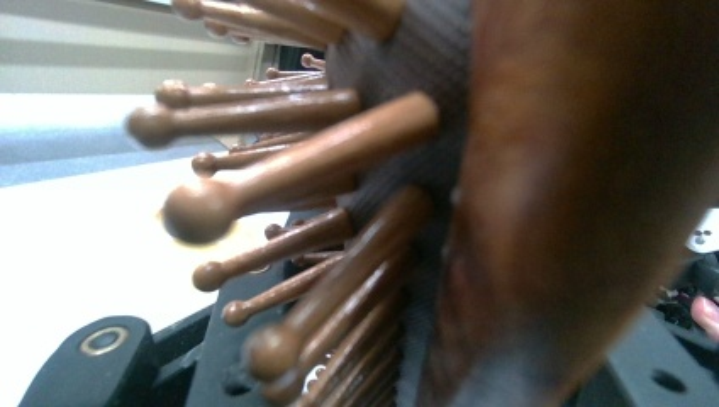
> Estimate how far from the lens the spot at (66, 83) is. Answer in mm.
Around 1238 mm.
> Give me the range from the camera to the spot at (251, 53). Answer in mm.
Around 1708 mm.
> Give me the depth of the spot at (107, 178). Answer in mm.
Around 425 mm.
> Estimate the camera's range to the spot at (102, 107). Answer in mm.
Around 1462 mm.
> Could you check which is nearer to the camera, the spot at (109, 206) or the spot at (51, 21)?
The spot at (109, 206).
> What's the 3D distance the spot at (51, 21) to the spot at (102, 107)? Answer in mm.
Around 381 mm.
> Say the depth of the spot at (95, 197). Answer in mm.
Around 387 mm.
